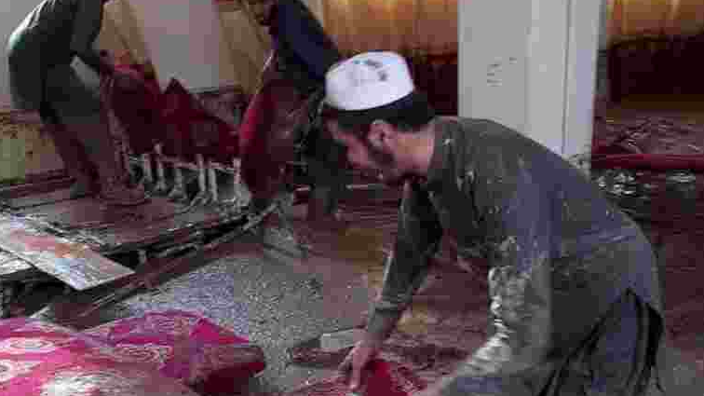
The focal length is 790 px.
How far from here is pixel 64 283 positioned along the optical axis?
3691mm

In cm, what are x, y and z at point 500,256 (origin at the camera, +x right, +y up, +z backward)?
(28, -11, -148)

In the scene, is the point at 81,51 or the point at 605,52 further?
the point at 605,52

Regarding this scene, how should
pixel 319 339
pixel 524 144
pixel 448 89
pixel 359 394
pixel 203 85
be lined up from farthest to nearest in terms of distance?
1. pixel 448 89
2. pixel 203 85
3. pixel 319 339
4. pixel 359 394
5. pixel 524 144

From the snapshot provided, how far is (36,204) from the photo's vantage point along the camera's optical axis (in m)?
4.97

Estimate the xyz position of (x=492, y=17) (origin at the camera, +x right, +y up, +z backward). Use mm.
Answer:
(680, 877, -3853)

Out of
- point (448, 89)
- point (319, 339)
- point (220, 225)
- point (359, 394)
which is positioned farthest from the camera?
point (448, 89)

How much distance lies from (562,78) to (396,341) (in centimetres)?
168

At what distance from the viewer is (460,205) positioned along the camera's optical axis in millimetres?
1567

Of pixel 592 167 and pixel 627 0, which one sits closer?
pixel 592 167

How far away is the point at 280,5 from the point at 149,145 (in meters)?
1.48

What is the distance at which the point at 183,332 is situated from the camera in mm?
2732

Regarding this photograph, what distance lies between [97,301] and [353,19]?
187 inches

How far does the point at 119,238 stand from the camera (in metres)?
4.19

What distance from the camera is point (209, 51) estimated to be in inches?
268

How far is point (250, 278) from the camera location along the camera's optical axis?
12.9 ft

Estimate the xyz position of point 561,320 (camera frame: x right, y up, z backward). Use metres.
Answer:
(0.44, -0.26, -1.68)

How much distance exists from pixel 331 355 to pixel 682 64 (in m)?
8.54

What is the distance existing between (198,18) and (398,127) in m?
5.56

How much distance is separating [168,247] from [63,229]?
635mm

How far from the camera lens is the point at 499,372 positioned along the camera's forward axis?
1450mm

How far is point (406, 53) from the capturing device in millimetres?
7957
